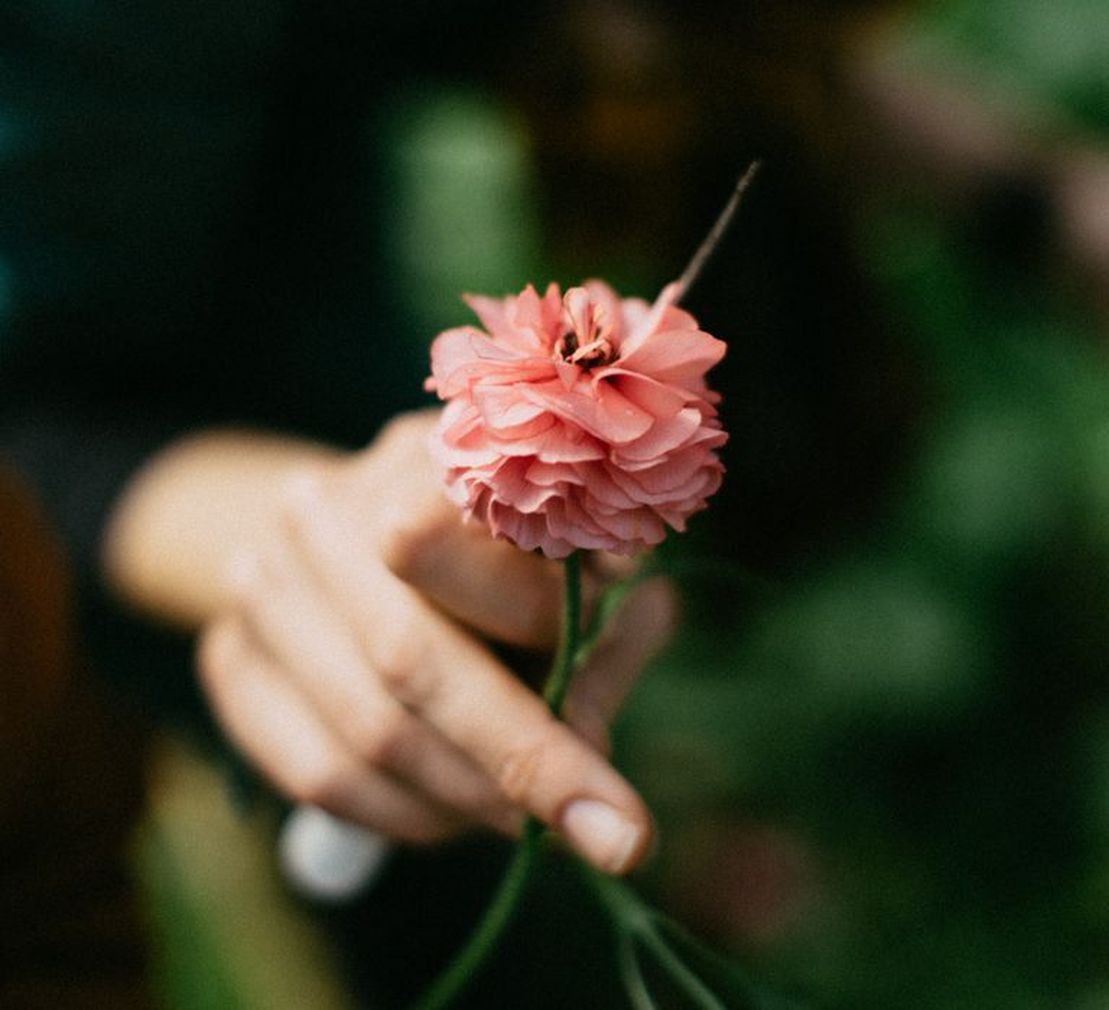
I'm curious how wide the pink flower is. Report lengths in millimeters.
approx. 56 millimetres
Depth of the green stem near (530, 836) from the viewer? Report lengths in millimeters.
approx. 401 millimetres
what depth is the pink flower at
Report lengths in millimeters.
approx. 325 millimetres
